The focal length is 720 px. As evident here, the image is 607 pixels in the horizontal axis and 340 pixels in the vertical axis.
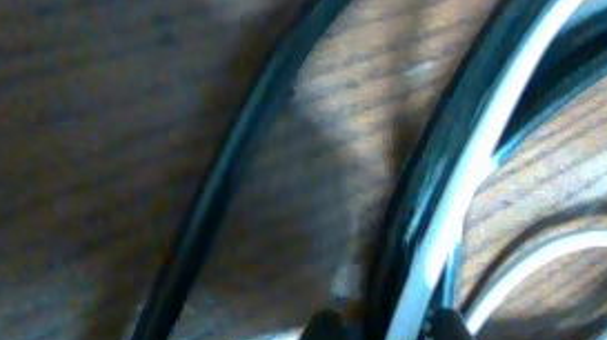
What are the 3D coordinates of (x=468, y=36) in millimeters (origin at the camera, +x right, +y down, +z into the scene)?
(26, -21, 108)

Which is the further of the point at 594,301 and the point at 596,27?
the point at 594,301

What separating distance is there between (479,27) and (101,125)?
5.8cm

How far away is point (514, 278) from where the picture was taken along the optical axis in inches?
5.08

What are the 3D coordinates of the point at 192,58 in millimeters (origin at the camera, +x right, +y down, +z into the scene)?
(-13, -13, 87)

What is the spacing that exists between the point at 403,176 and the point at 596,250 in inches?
2.36

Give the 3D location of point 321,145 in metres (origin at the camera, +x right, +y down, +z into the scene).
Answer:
(0.003, -0.004, 0.101)

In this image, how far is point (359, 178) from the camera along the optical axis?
10.6cm

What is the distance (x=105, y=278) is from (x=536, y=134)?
0.240 ft

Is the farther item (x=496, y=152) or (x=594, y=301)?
(x=594, y=301)

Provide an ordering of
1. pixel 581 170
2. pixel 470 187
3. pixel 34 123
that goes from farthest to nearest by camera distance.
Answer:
pixel 581 170 > pixel 470 187 > pixel 34 123

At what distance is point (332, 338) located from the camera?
86 mm

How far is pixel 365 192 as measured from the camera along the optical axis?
10.8 cm

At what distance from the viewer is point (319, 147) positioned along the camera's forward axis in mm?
101

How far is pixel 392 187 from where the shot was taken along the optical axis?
110 millimetres

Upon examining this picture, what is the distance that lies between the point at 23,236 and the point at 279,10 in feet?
0.128

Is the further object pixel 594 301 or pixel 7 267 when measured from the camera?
pixel 594 301

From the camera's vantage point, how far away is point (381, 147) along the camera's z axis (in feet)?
0.349

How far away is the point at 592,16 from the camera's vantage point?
11.6 centimetres

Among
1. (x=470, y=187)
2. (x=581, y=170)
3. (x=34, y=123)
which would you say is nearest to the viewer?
(x=34, y=123)

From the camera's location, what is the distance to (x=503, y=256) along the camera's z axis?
12.8 cm
